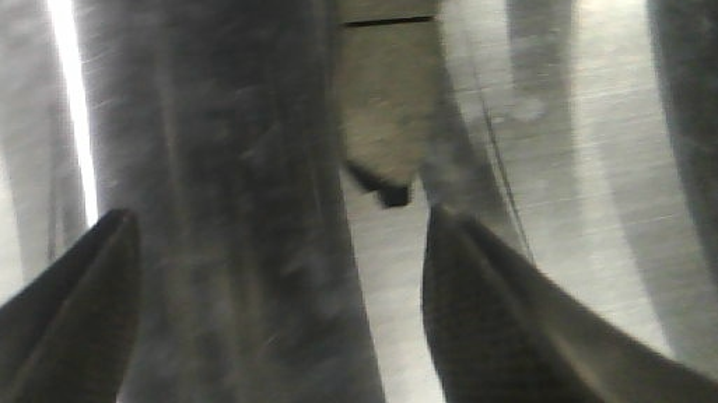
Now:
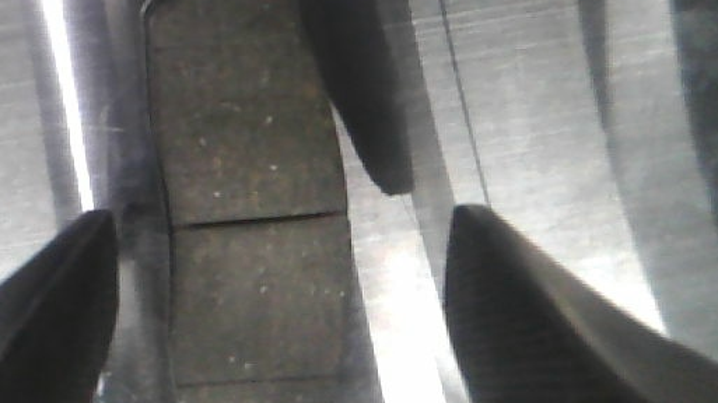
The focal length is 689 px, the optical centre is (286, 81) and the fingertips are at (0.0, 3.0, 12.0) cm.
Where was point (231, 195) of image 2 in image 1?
[374, 5]
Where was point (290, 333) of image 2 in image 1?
[406, 84]
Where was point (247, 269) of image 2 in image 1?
[381, 48]
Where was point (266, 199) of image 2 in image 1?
[393, 8]
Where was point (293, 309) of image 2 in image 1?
[407, 71]
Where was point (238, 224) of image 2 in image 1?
[377, 23]
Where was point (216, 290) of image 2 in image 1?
[364, 60]
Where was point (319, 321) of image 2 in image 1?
[423, 79]
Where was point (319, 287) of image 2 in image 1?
[423, 58]
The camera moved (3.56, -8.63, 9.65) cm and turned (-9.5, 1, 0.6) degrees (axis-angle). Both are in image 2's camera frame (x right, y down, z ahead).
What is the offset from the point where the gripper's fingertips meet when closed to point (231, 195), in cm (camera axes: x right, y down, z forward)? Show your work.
In image 1: (374, 5)
Lens distortion: small
Corrected for the turn = (374, 5) rotated by (9.5, -1, -0.6) degrees = (363, -115)
Parallax in y = -115 − 195 = -310 px
Pixels from centre = -115 − 81 = -196 px
Depth = (focal length × move down − pixels from centre × move ahead) / parallax = (689 × (-8.63) − (-196) × 9.65) / (-310) = (-5946.07 − (-1891.4)) / (-310) = -4054.67 / (-310) = 13.1 cm
Right of the camera = (x − centre x) × depth / focal length = (231 − 286) × 13.1 / 689 = -1.0 cm
Down from the camera = (y − centre y) × depth / focal length = (195 − 81) × 13.1 / 689 = 2.2 cm
From the fingertips = (right, down, depth) − fingertips = (-1.0, 2.2, 13.1) − (0.0, 3.0, 12.0) = (-1.0, -0.8, 1.1) cm
Is that point where the fingertips would close? maybe
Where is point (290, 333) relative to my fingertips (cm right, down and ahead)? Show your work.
In image 1: (406, 84)
Lens distortion: small
Corrected for the turn = (406, 84) rotated by (9.5, -1, -0.6) degrees = (395, -32)
Parallax in y = -32 − 333 = -365 px
Pixels from centre = -32 − 81 = -113 px
Depth = (focal length × move down − pixels from centre × move ahead) / parallax = (689 × (-8.63) − (-113) × 9.65) / (-365) = (-5946.07 − (-1090.45)) / (-365) = -4855.62 / (-365) = 13.3 cm
Right of the camera = (x − centre x) × depth / focal length = (290 − 286) × 13.3 / 689 = 0.1 cm
Down from the camera = (y − centre y) × depth / focal length = (333 − 81) × 13.3 / 689 = 4.9 cm
From the fingertips = (right, down, depth) − fingertips = (0.1, 4.9, 13.3) − (0.0, 3.0, 12.0) = (0.1, 1.9, 1.3) cm
Is that point where the fingertips would close? no
